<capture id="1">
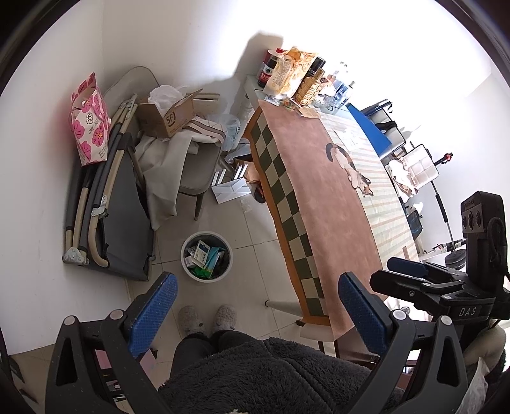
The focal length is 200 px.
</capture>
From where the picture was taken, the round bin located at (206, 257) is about 92 cm away.
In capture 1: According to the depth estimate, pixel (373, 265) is 62 cm from the camera.
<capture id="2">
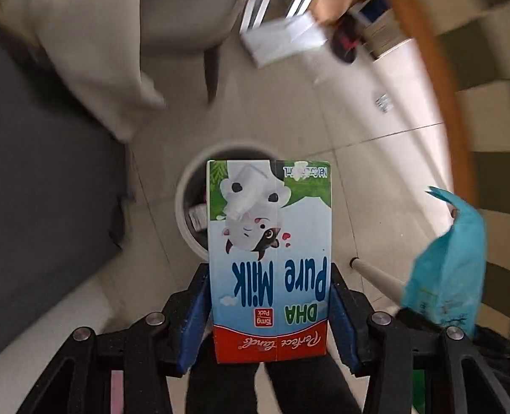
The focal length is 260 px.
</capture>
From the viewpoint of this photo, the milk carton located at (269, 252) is 10 cm away.
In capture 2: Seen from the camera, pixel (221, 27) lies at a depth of 30 cm.
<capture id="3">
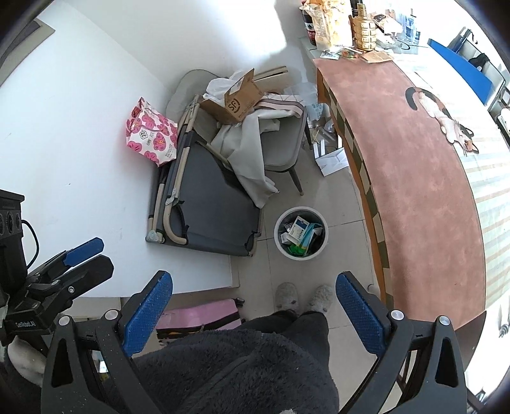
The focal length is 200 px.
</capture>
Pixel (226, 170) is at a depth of 88 cm.
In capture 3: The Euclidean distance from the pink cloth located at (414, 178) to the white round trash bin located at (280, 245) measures 65 cm.
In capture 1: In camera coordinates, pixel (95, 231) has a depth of 36 cm.
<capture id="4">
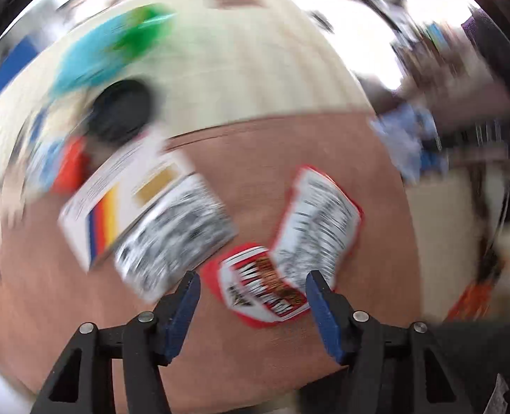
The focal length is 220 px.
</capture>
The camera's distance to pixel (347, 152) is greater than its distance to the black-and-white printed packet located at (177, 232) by 5 cm.
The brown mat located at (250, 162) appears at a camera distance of 22 cm.
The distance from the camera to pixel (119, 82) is 21 cm.
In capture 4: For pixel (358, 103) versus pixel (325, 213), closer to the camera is pixel (325, 213).
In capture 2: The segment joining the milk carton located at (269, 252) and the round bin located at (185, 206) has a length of 41 cm.
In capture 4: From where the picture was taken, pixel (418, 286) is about 22 cm away.
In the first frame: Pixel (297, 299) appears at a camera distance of 121 cm.
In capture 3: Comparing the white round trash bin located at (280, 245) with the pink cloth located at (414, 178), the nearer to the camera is the pink cloth.
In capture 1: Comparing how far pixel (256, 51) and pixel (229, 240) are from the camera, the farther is pixel (229, 240).
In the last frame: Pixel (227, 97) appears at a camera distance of 23 cm.
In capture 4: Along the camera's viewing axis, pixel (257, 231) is 20 cm out.
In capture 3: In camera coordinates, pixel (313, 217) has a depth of 89 cm.
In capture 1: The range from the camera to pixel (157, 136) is 68 cm.
